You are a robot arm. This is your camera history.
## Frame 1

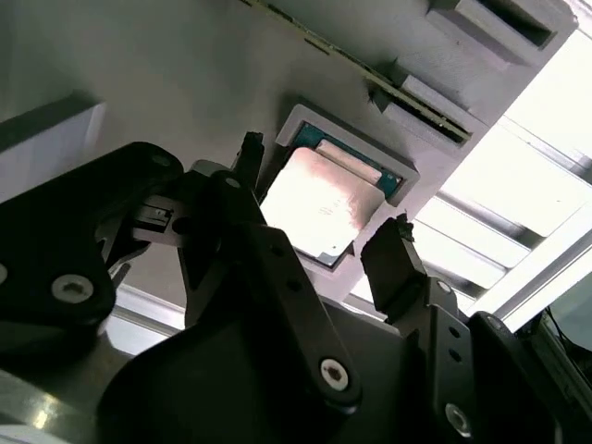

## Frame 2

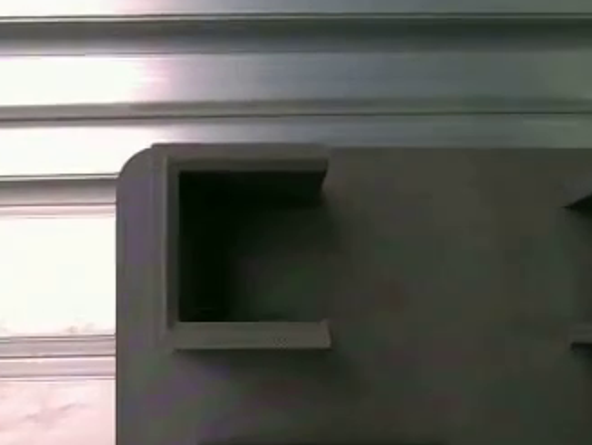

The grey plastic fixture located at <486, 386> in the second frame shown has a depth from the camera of 17 cm.
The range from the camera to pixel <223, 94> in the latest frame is 18 cm.
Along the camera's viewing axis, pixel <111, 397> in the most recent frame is 17 cm out.
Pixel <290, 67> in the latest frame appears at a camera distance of 19 cm.
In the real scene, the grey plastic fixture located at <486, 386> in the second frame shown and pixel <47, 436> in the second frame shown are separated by 11 cm, point to point.
